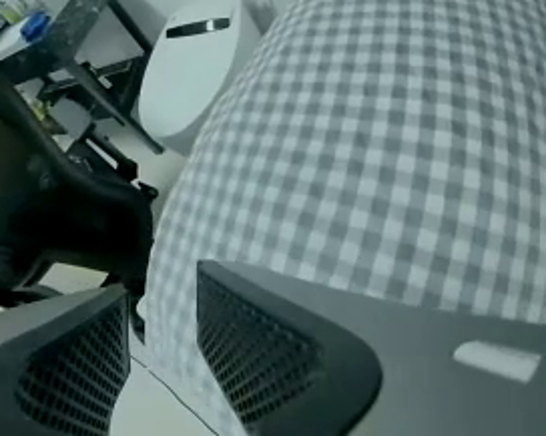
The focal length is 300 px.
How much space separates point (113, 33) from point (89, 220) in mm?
1099

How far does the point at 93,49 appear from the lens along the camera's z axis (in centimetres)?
124.7

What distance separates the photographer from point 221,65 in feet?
2.962

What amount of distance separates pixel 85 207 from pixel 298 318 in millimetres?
660

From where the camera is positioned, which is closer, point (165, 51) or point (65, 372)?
point (65, 372)

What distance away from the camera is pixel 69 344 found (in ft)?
0.235

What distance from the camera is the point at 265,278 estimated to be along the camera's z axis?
112mm

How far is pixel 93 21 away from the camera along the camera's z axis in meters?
0.852

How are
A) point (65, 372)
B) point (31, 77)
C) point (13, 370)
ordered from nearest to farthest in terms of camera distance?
point (13, 370), point (65, 372), point (31, 77)

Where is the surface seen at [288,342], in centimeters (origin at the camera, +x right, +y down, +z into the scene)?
(0.5, 3.2, 8.4)

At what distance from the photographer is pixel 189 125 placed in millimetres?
895

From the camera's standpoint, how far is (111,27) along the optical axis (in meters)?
1.104

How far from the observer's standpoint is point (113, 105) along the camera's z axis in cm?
107.2

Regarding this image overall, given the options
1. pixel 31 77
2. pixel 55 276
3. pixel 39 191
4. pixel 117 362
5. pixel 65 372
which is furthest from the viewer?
pixel 31 77

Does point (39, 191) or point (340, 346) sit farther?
point (39, 191)

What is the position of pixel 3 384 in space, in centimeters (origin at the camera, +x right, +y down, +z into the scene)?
(-5.0, 4.0, 4.6)

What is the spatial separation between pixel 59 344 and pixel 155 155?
1.510 meters

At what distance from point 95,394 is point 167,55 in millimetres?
1167

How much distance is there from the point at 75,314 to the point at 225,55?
100.4 centimetres

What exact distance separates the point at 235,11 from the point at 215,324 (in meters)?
1.123

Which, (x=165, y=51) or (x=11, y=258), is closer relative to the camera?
(x=11, y=258)

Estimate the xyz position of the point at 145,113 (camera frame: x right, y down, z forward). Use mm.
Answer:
(-436, -358, 955)

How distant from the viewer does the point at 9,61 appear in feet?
2.470
